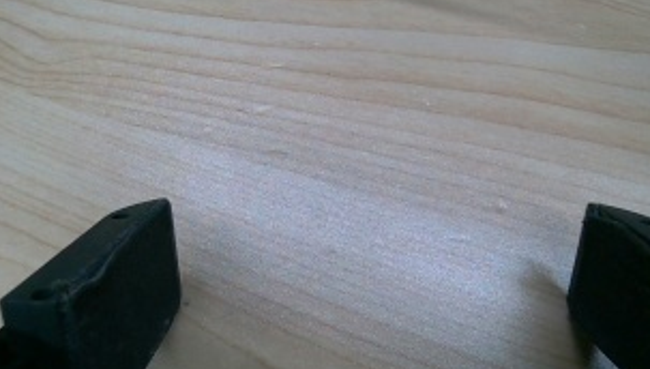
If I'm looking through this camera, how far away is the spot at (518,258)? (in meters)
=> Approximately 0.103 m.
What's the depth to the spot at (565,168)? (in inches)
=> Close to 4.5 in.
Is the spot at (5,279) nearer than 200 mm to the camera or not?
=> Yes
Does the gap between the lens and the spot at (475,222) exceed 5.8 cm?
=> Yes
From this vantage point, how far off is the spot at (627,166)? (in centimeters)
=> About 11.4 cm from the camera.
